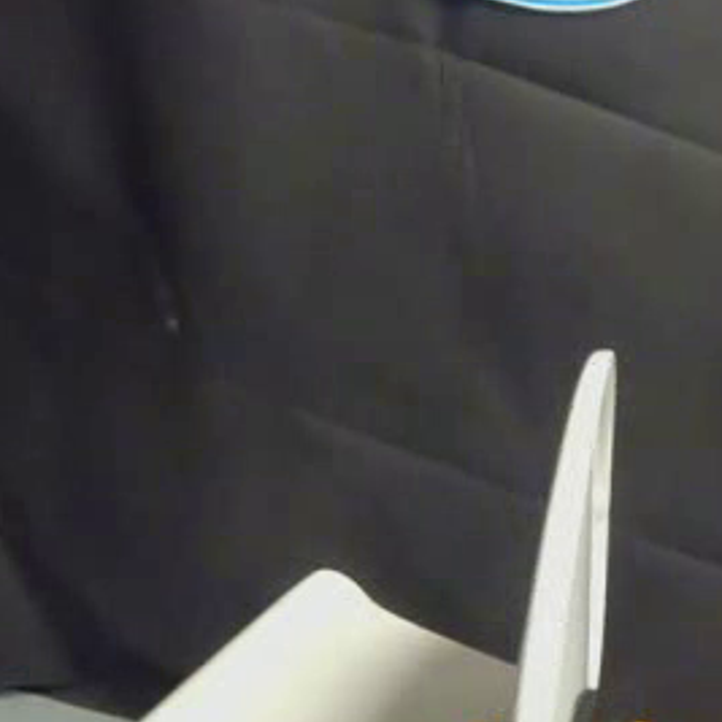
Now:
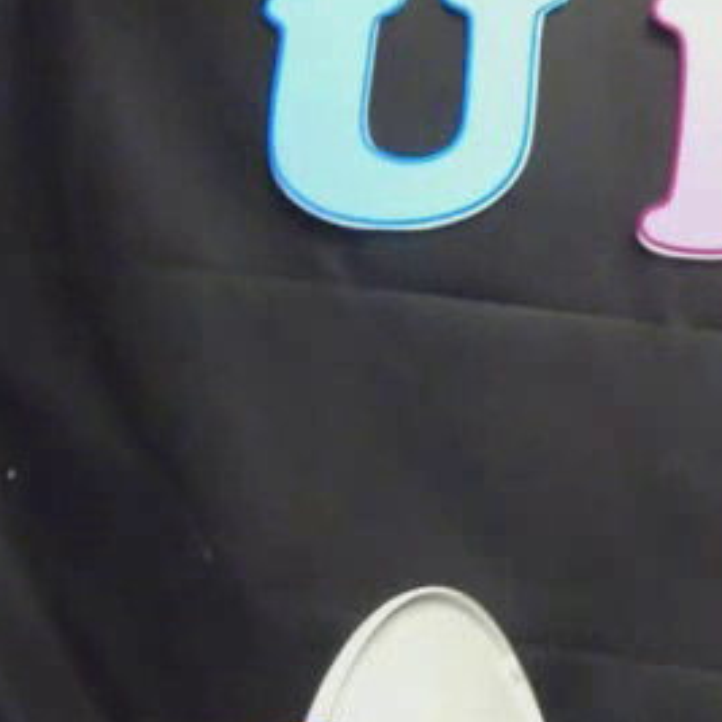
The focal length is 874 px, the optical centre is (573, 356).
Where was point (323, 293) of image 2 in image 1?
[401, 51]
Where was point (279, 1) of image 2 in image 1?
out of view
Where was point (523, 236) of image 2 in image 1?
[643, 48]
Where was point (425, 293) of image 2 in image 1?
[519, 77]
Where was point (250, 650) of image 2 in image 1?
[184, 447]
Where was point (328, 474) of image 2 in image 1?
[338, 260]
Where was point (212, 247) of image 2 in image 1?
out of view
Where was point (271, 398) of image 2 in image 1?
[300, 164]
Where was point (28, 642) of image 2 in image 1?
out of view
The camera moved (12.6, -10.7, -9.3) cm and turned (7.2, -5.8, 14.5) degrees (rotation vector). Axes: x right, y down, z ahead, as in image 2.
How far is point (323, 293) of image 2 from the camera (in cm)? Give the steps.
Match in image 1: (401, 51)
Lens distortion: too large to triangulate
Depth by eye: about 95.2 cm
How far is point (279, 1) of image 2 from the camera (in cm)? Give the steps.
Match in image 1: out of view, so can't triangulate
Depth by eye: about 93.0 cm
